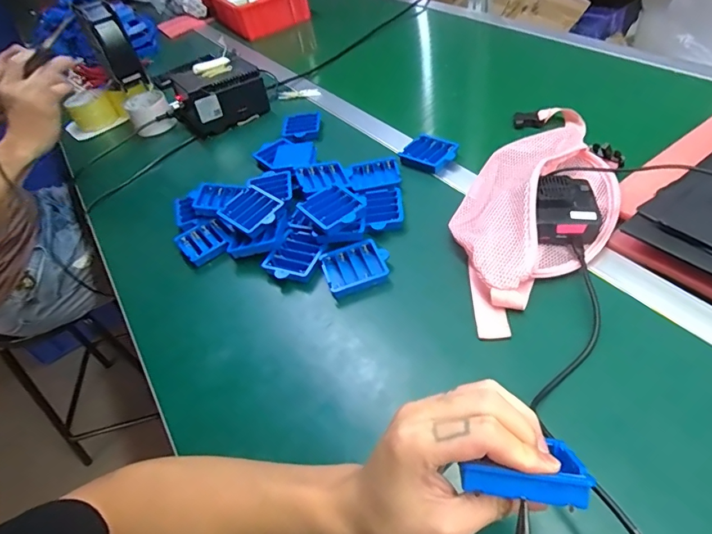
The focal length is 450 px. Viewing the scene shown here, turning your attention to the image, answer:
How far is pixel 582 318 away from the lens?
0.439m

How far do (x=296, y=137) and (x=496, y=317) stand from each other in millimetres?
462

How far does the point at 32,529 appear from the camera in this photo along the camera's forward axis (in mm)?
298

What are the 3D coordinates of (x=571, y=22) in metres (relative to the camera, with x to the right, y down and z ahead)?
(0.628, -0.711, 1.309)

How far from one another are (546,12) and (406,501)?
152.3 cm

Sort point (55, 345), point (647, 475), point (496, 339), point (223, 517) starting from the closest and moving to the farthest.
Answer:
point (223, 517)
point (647, 475)
point (496, 339)
point (55, 345)

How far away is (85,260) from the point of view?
926 millimetres

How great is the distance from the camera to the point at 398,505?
0.804 feet

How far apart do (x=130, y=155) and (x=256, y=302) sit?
0.441m

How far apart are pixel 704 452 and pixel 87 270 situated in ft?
3.347

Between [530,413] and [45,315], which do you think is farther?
[45,315]

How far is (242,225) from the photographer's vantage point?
0.558m

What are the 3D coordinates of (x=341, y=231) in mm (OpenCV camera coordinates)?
(-17, -42, 538)

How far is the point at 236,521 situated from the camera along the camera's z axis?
301 mm

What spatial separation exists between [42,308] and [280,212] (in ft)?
2.043

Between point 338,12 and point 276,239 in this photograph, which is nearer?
point 276,239

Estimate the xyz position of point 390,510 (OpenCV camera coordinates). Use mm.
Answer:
(19, 135, 249)

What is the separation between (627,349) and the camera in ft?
1.375

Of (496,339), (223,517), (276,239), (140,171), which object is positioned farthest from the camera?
(140,171)

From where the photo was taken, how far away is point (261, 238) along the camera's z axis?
1.828 feet

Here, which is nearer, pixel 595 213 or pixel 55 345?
pixel 595 213

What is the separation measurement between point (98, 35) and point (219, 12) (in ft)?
1.597

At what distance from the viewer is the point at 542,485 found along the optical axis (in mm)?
233
